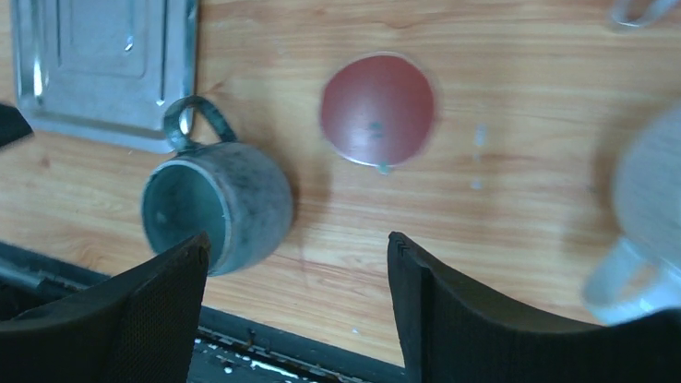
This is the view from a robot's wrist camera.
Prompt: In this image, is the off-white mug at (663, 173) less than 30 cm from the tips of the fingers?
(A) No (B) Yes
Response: B

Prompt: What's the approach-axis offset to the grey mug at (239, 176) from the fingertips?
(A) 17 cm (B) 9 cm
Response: B

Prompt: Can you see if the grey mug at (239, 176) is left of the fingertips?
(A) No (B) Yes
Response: B

